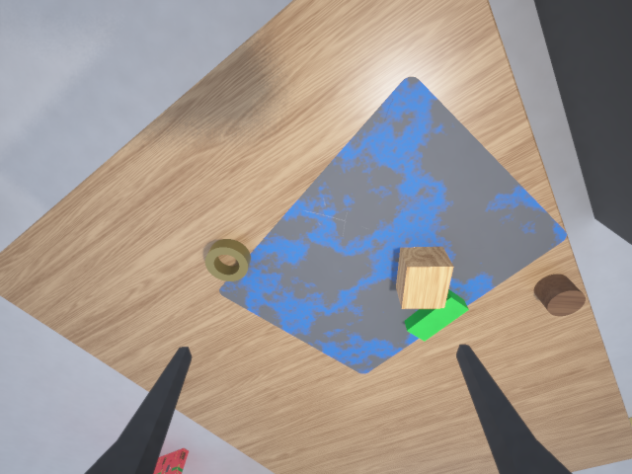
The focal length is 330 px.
Question: Looking down from my wrist, is the roll of tape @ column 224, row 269 off to my left?
Answer: Yes.

Question: Align with the block @ column 435, row 317: left or right? Tell me briefly.
Answer: Going by the photo, right.

Question: Distance of the cylinder from the gripper fingertips, in m? Tell me briefly.
Answer: Roughly 0.420 metres.

Question: lateral offset of the block @ column 423, row 277 from the end effector's fingertips. (Unit: m) Tell me briefly.
Answer: Close to 0.123 metres to the right.

Question: How far forward until the jaws are level with the spot at column 311, row 254, in m? Tell me briefly.
Answer: Something like 0.263 metres.

Question: What depth would a depth sensor at the camera report for the roll of tape, in m? Tell me briefly.
Answer: Somewhere near 0.435 metres.

Question: Estimate how far the spot at column 311, row 254 sits to the left or right of the gripper tips. (Unit: m) Tell me briefly.
Answer: About 0.010 metres to the left.

Question: The spot at column 231, row 225 sideways from the fingers: how far, in m? Tell me briefly.
Answer: Something like 0.108 metres to the left.

